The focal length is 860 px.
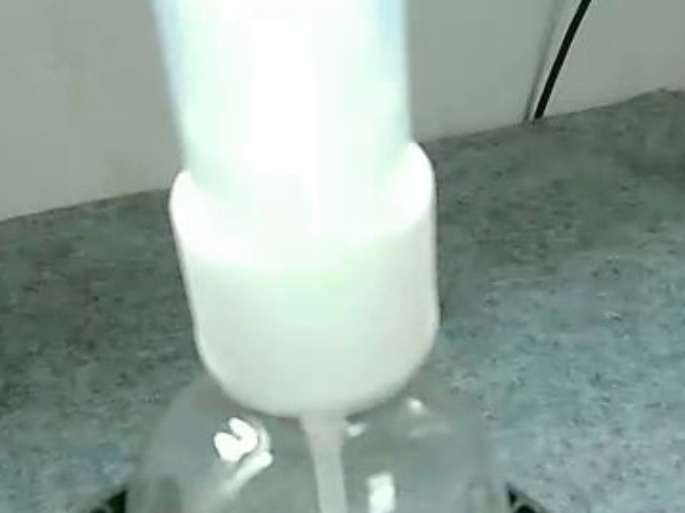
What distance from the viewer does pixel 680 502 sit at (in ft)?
0.707

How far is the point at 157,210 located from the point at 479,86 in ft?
0.506

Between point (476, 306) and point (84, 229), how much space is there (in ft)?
0.462

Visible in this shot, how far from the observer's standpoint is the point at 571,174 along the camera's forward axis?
0.360 m

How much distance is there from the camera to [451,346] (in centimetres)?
26.2

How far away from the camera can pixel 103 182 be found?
32.0 centimetres

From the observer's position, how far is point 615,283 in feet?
0.970

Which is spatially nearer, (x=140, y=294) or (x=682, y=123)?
(x=140, y=294)

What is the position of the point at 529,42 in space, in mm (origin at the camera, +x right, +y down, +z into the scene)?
(79, -91, 387)

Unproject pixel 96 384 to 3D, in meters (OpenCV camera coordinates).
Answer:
(-0.070, 0.036, 0.238)

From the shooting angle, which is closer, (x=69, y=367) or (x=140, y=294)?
(x=69, y=367)

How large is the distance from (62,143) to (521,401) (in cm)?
18.1

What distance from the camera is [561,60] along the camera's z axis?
1.299ft

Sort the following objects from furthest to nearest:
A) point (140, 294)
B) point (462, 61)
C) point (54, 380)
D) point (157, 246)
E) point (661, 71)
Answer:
point (661, 71), point (462, 61), point (157, 246), point (140, 294), point (54, 380)

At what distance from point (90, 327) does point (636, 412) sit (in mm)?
161

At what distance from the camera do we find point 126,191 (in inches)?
12.86

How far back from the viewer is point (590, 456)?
226 millimetres

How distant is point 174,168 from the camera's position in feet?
1.089

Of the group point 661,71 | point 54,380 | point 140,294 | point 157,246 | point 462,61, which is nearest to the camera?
point 54,380

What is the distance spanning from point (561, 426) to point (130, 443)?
0.116 metres

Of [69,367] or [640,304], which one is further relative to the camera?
[640,304]

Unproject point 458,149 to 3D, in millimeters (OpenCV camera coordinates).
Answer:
(49, -45, 375)

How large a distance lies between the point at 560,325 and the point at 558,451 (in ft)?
0.185
